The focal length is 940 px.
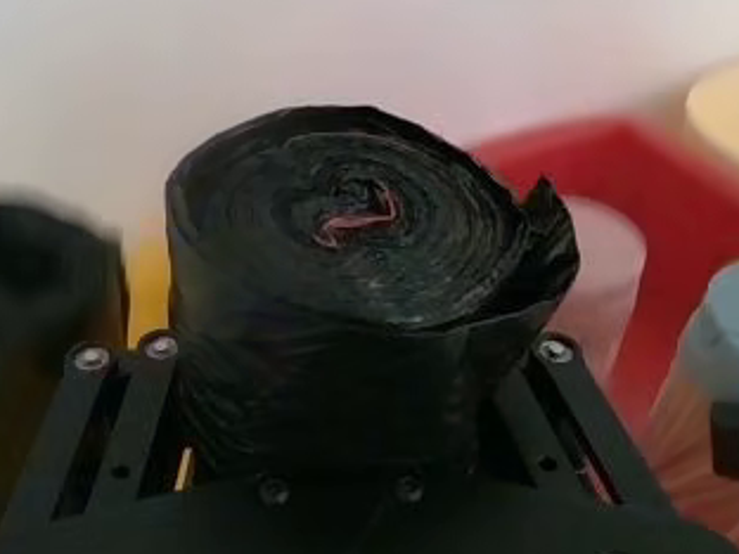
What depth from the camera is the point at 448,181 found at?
0.136 m

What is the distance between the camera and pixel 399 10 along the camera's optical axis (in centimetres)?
34.6

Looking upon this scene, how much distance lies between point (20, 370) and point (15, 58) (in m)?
0.133

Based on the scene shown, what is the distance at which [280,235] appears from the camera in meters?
0.121

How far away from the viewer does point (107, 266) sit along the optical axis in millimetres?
195

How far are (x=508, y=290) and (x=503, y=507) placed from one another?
0.089 ft

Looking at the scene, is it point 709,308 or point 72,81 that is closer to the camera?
point 709,308

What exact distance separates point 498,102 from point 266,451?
30.1cm

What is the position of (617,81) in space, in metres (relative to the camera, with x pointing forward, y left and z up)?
(0.438, -0.115, 0.091)

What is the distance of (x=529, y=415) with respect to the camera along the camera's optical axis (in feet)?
0.469

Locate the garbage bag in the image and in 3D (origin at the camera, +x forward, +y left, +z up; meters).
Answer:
[351, 259], at (0.119, 0.002, 0.002)

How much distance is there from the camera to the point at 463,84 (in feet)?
1.264

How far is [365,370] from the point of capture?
11.4 centimetres

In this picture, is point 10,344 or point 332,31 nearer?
point 10,344

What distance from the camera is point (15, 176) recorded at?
0.294 meters

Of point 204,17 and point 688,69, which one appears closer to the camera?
point 204,17

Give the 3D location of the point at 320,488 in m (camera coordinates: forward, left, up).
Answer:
(0.123, 0.006, -0.027)
